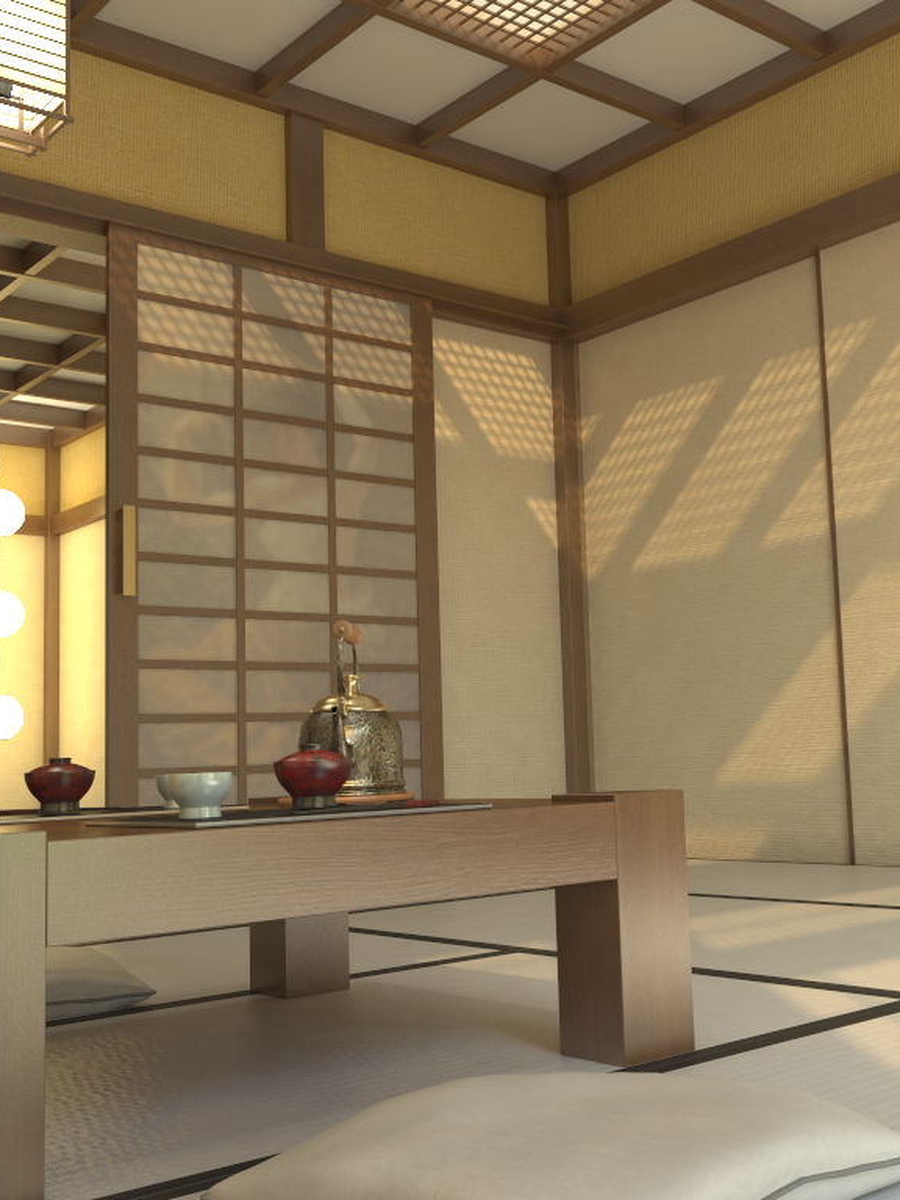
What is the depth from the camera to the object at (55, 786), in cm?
208.3
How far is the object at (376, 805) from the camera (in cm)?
166.6
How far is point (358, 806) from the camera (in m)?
1.676
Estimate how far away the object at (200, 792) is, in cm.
164.1
